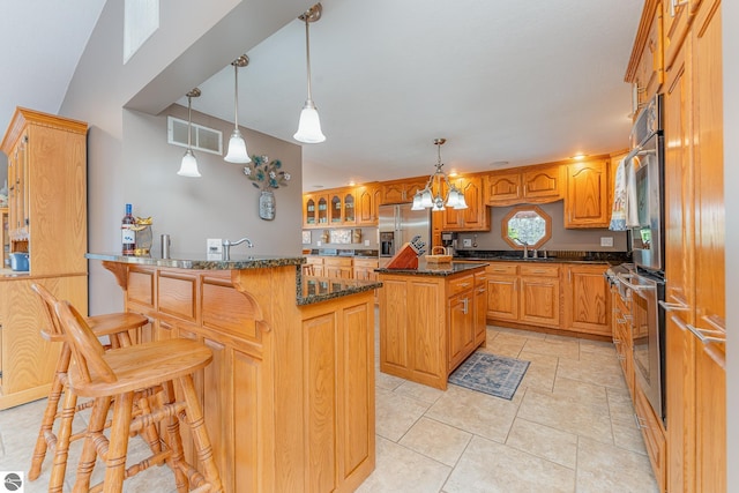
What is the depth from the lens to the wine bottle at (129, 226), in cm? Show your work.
Edges: (128, 203), (127, 255)
Actual span parallel to the image plane ≈ 32.3 cm
Span in the image = √((128 − 127)² + (255 − 203)²) = 52 px
Focal length ≈ 300 px
Depth = focal length × actual span / span in the image = 300 × 32.3 / 52 = 186.3 cm
